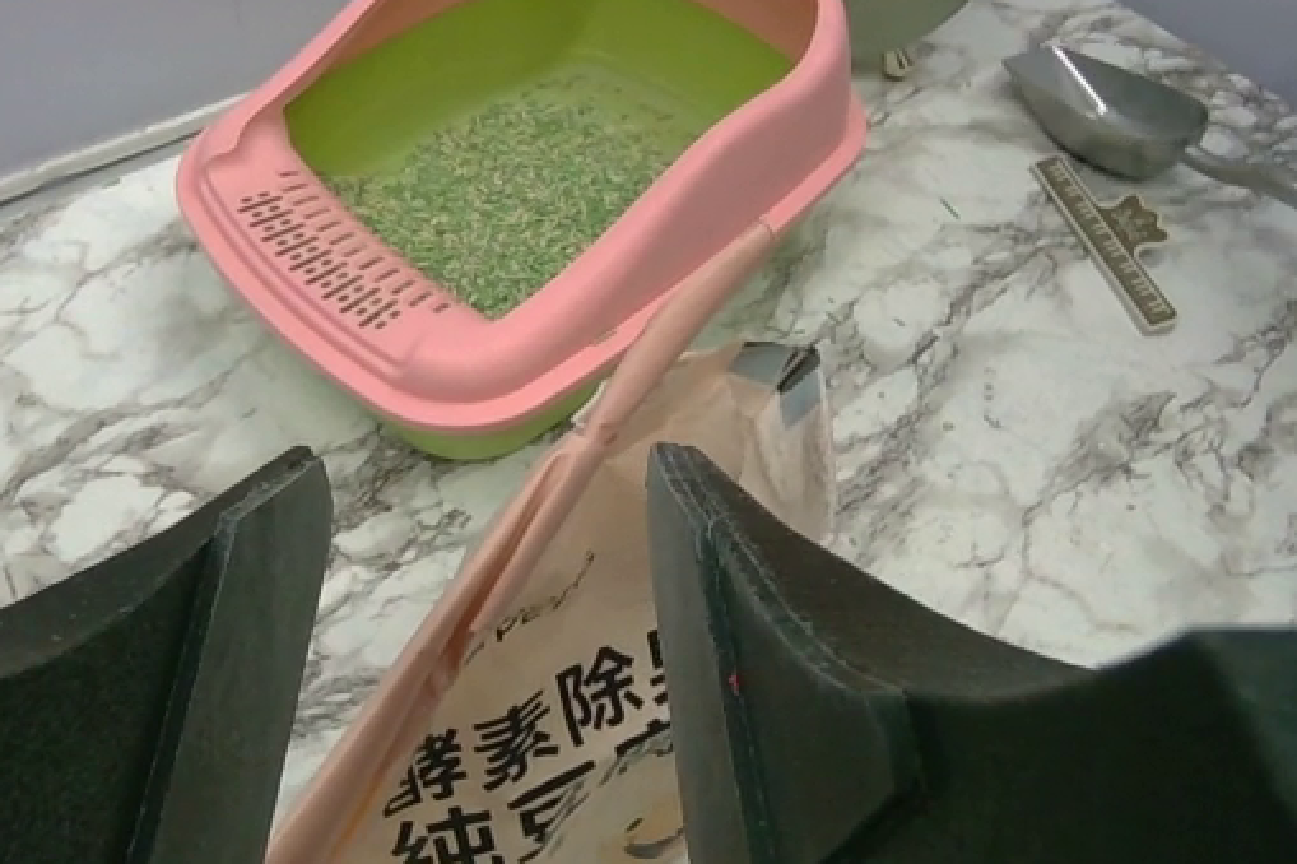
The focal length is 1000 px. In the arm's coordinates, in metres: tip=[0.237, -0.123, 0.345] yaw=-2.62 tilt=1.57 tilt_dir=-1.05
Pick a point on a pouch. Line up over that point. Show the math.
Pouch: at (577, 737)
Spot straight below the gripper: (507, 744)
Gap right in the image ≈ 0.018 m
Gap up in the image ≈ 0.006 m
Image right, in the arm's axes = (cos(yaw), sin(yaw)) = (cos(-2.62), sin(-2.62)) = (-0.867, -0.498)
Image up, in the arm's axes = (-sin(yaw), cos(yaw)) = (0.498, -0.867)
Move = gap right × image right + gap up × image up = 0.018 × (-0.867, -0.498) + 0.006 × (0.498, -0.867) = (-0.013, -0.014) m
New position = tip + move = (0.237, -0.123) + (-0.013, -0.014) = (0.224, -0.137) m
Distance to move = √((-0.013)² + (-0.014)²) = 0.019 m
Lined up before the move (within 0.02 m)? 0.019 < 0.02, so yes
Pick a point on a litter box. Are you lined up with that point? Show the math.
Litter box: at (577, 294)
Spot straight below the gripper: (507, 744)
Gap right in the image ≈ 0.029 m
Gap up in the image ≈ 0.233 m
Image right, in the arm's axes = (cos(yaw), sin(yaw)) = (cos(-2.62), sin(-2.62)) = (-0.867, -0.498)
Image up, in the arm's axes = (-sin(yaw), cos(yaw)) = (0.498, -0.867)
Move = gap right × image right + gap up × image up = 0.029 × (-0.867, -0.498) + 0.233 × (0.498, -0.867) = (0.091, -0.216) m
New position = tip + move = (0.237, -0.123) + (0.091, -0.216) = (0.328, -0.339) m
Distance to move = √(0.091² + (-0.216)²) = 0.234 m
Lined up (within 0.02 m)? 0.234 ≥ 0.02, so no
